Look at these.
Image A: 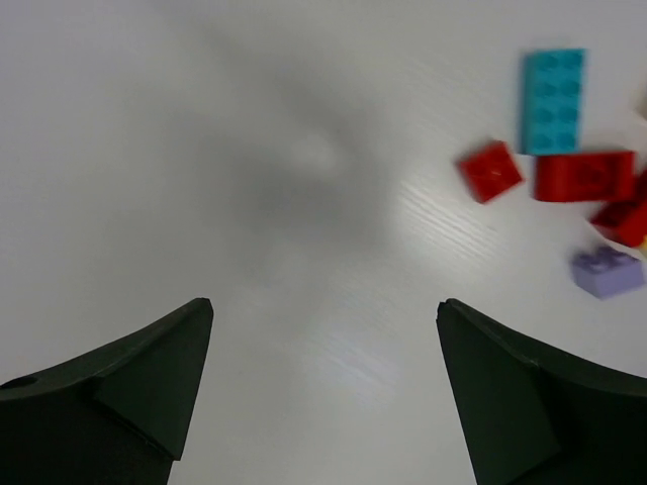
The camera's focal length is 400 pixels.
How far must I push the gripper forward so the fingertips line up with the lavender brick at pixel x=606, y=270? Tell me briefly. About 7.9 centimeters along the axis.
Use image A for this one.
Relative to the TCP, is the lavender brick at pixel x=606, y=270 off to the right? Yes.
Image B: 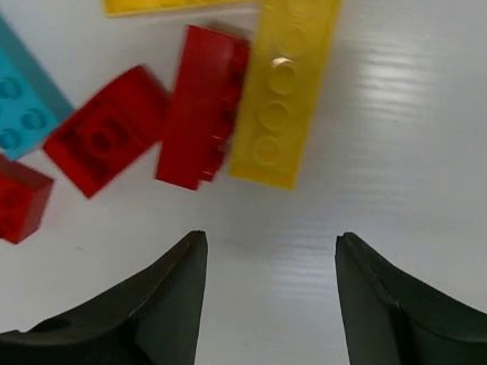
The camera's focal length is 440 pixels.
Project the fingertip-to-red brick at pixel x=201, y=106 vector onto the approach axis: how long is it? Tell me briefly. 5.3 centimeters ahead.
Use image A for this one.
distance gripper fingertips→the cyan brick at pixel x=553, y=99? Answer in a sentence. The fingertips are 21.1 centimeters from the cyan brick at pixel x=553, y=99.
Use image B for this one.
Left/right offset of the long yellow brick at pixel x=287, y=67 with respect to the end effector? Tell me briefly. Approximately 0.7 centimeters to the right.
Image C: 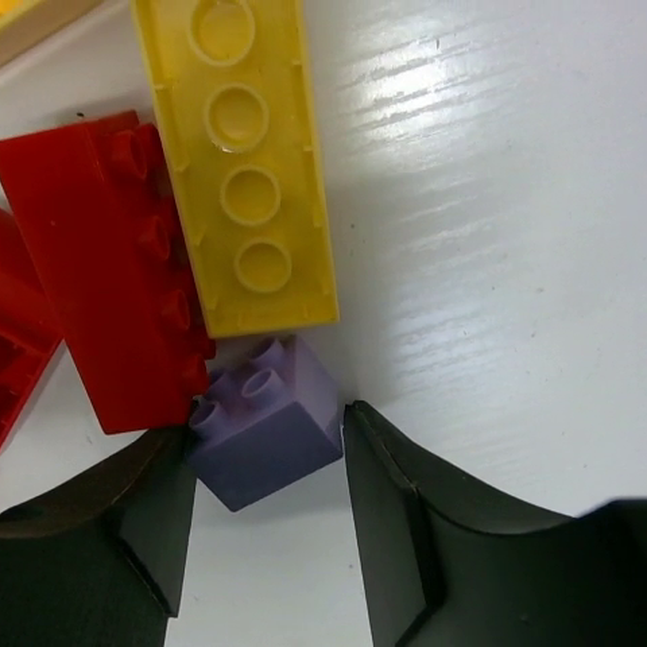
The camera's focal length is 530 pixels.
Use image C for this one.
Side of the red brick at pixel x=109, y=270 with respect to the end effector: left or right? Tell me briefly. Left, as far as I can tell.
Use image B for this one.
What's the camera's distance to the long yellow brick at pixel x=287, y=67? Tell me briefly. Its depth is about 18.3 centimeters.
